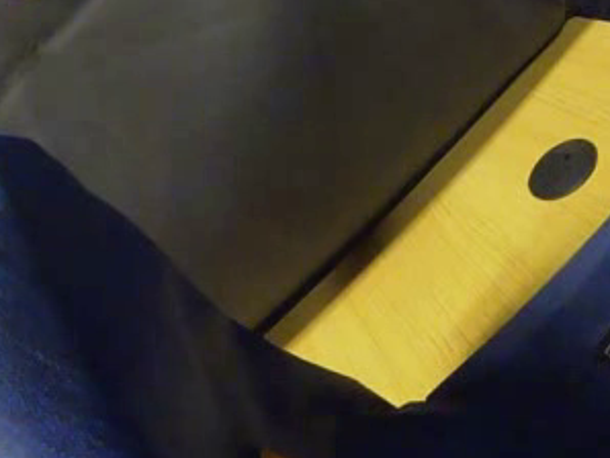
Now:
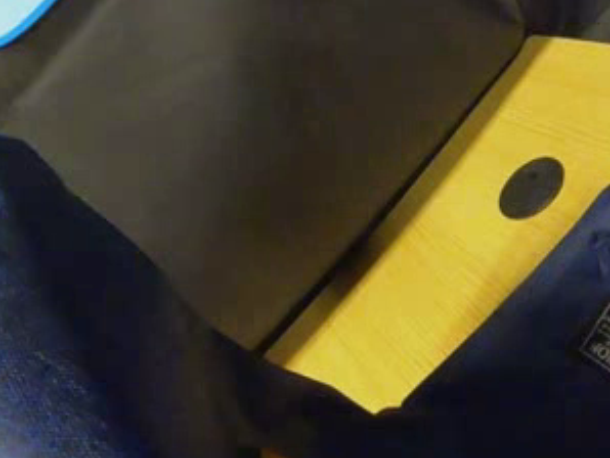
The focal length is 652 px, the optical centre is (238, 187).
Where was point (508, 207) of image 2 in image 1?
[538, 187]
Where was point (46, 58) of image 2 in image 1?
[75, 4]
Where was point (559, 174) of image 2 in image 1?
[592, 157]
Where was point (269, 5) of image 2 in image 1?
out of view
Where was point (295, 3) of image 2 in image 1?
out of view
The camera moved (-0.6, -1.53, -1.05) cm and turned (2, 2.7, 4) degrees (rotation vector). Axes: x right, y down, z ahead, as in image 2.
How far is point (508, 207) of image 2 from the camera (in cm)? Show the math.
Same point in image 1: (538, 187)
Lens distortion: too large to triangulate
Depth ≈ 46.9 cm
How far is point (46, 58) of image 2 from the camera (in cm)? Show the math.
Same point in image 1: (75, 4)
Lens distortion: too large to triangulate
Depth ≈ 42.4 cm
